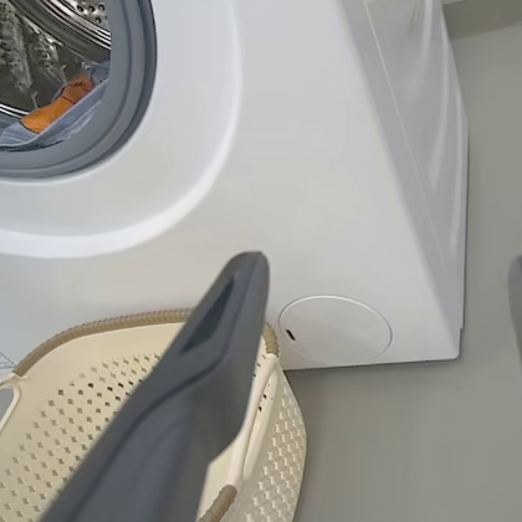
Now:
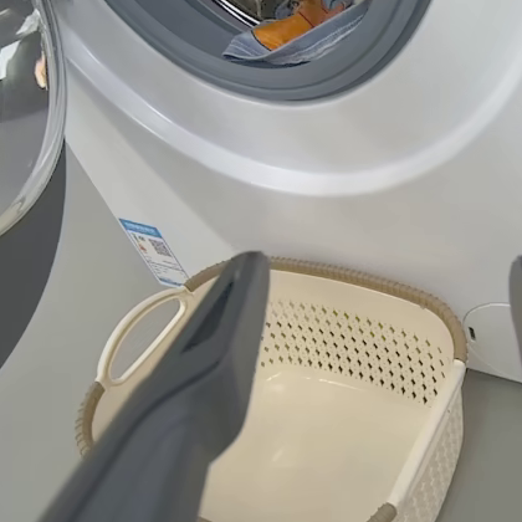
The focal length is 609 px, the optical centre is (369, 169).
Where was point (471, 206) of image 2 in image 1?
[243, 225]
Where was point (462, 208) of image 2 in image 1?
[237, 228]
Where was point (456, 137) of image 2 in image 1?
[212, 170]
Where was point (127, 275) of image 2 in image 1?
out of view
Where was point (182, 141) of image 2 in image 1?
out of view
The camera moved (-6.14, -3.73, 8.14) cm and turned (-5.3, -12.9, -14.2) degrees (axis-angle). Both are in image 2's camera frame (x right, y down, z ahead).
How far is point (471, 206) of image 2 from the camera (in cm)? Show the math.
Match in image 1: (243, 225)
Lens distortion: small
With the camera's turn undone = (243, 225) rotated by (5.3, 12.9, 14.2) degrees = (378, 153)
Disparity in x = 378 - 471 = -93 px
Pixels from centre = 378 - 369 = 9 px
Depth = (focal length × move right - pixels from centre × move ahead) / disparity = (609 × (-6.14) - 9 × 8.14) / (-93) = (-3739.26 - 73.26) / (-93) = -3812.52 / (-93) = 41.0 cm
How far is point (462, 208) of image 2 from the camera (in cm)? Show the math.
Match in image 1: (237, 228)
Lens distortion: small
With the camera's turn undone = (237, 228) rotated by (5.3, 12.9, 14.2) degrees = (372, 155)
Disparity in x = 372 - 462 = -90 px
Pixels from centre = 372 - 369 = 3 px
Depth = (focal length × move right - pixels from centre × move ahead) / disparity = (609 × (-6.14) - 3 × 8.14) / (-90) = (-3739.26 - 24.42) / (-90) = -3763.68 / (-90) = 41.8 cm
